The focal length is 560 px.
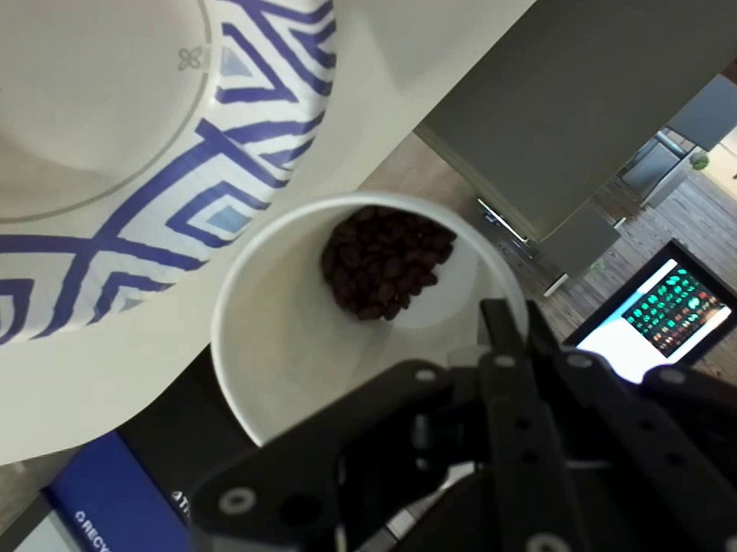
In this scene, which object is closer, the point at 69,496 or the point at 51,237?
the point at 51,237

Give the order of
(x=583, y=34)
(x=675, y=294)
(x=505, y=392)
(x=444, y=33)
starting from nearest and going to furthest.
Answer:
(x=505, y=392) < (x=444, y=33) < (x=583, y=34) < (x=675, y=294)

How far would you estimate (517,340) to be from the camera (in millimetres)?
139

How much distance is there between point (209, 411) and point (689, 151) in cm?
333.7

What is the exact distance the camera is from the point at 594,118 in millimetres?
560

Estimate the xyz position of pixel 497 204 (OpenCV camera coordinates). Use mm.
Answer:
(139, -77, 597)

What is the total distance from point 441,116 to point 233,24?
1.438 feet

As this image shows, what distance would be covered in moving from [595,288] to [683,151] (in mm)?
1245

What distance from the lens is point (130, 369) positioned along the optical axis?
331 millimetres

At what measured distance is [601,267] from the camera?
14.388 feet

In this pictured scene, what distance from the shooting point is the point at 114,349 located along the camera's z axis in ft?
0.995

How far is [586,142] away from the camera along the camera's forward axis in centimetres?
56.4

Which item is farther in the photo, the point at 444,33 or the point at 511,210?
the point at 511,210

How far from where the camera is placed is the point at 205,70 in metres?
0.199

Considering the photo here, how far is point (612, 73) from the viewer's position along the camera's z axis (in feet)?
1.809

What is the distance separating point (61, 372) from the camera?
0.286m

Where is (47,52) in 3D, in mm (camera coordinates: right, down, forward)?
(-87, -61, 160)

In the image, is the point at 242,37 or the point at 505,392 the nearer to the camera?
the point at 505,392

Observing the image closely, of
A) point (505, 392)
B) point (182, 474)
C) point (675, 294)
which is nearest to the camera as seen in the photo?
point (505, 392)

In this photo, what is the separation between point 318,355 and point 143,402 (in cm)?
22.1

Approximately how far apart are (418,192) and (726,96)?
1622 millimetres

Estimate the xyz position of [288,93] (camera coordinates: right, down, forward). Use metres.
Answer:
(-0.027, -0.063, 0.197)

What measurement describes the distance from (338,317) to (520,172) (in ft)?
1.368
